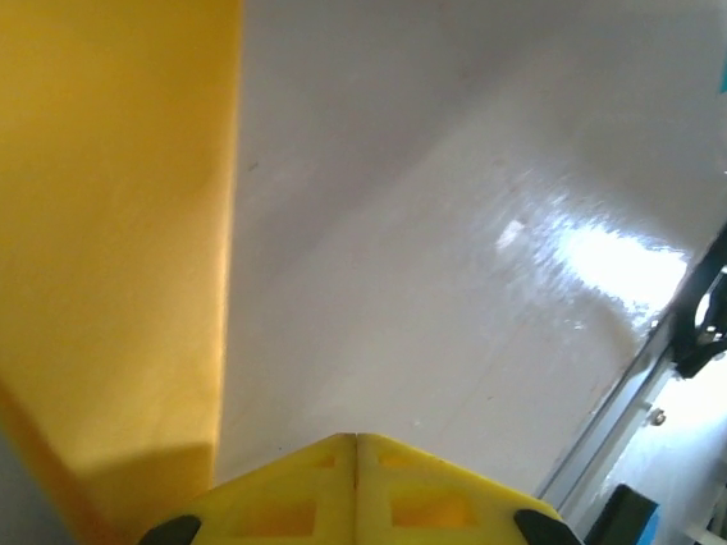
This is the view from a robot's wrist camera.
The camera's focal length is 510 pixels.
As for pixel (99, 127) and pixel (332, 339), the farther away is pixel (332, 339).
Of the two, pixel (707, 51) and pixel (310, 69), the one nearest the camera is pixel (310, 69).
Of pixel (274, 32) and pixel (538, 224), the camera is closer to pixel (274, 32).
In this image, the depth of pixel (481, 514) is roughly 6.3 centimetres.
